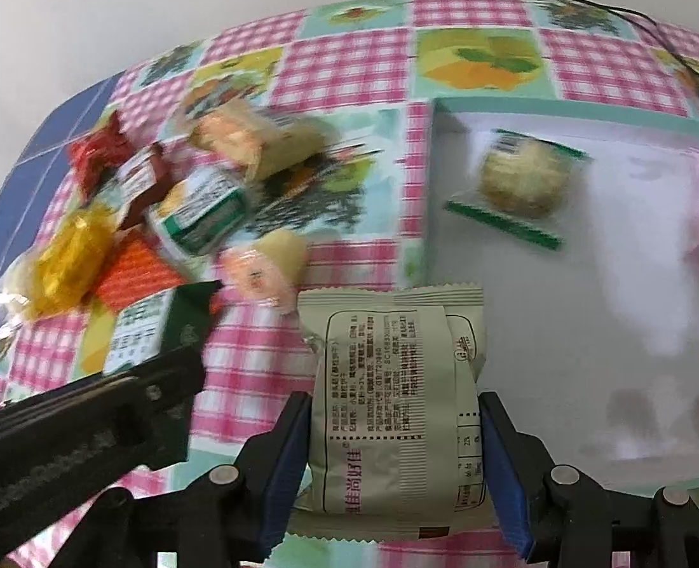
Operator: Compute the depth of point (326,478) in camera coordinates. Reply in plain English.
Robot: Maybe 10.0 cm.
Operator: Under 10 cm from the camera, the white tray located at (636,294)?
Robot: no
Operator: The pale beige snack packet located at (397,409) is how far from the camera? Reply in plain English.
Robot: 10.5 cm from the camera.
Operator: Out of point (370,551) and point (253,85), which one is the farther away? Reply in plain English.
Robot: Point (253,85), it's more distant.
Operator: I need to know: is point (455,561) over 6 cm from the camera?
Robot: yes
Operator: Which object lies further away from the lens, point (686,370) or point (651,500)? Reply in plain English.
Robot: Point (686,370), I'd say.
